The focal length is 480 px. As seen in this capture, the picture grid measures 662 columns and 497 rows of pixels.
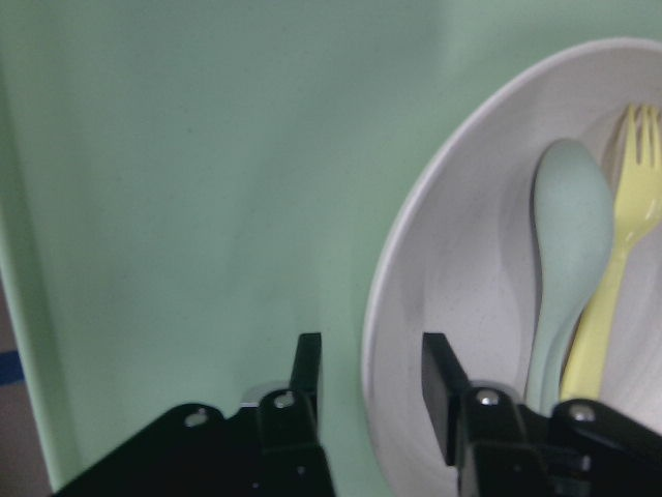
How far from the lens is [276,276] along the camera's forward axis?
169 mm

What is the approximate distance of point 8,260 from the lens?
0.136m

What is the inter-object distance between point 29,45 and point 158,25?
0.034m

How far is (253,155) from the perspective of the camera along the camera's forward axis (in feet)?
0.514

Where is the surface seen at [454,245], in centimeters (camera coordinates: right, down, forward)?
(4.6, 0.0, 19.2)

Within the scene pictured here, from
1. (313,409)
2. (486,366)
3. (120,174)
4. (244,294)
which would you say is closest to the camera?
(313,409)

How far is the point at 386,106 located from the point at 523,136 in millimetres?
58

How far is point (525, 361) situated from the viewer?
0.723 feet

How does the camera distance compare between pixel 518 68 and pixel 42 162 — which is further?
pixel 518 68

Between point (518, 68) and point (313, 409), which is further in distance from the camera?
point (518, 68)

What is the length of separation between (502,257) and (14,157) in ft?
0.568

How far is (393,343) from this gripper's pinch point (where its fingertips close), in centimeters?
3.1

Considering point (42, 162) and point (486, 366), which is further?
point (486, 366)

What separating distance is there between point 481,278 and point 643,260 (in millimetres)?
99

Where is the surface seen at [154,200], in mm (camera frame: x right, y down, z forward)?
(-57, -14, 148)

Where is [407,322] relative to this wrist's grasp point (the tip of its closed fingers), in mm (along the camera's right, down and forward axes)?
(15, -9, 31)

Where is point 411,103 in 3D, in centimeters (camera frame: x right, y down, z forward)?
(2.6, -5.2, 17.4)

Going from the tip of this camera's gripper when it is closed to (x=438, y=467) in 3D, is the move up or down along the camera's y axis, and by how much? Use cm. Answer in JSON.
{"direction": "down", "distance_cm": 5.7}

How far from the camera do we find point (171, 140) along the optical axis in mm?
146

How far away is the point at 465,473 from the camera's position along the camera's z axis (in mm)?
100

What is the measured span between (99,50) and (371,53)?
84 mm

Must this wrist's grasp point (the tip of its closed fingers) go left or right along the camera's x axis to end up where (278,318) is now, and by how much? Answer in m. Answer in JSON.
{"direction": "left", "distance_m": 0.033}

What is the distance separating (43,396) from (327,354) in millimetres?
93

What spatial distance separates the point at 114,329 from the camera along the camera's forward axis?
153 millimetres

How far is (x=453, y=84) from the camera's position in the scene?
17.9cm

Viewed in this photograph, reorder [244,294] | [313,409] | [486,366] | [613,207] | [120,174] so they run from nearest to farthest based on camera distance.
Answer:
[313,409], [120,174], [244,294], [613,207], [486,366]

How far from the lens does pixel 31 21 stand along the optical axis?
12.6 centimetres
